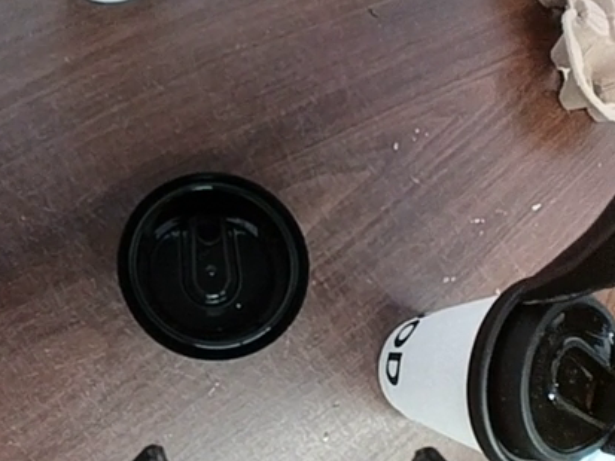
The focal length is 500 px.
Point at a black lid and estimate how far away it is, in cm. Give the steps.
Location: (215, 258)
Endpoints: (119, 266), (307, 266)
Span in the image = 307 - 119 = 188 px
Actual span: about 8.8 cm
Distance from the camera = focal length * actual span / span in the image = 500 * 8.8 / 188 = 23.4 cm
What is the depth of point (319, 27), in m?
0.317
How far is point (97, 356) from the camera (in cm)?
23.5
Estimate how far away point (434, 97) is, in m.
0.333
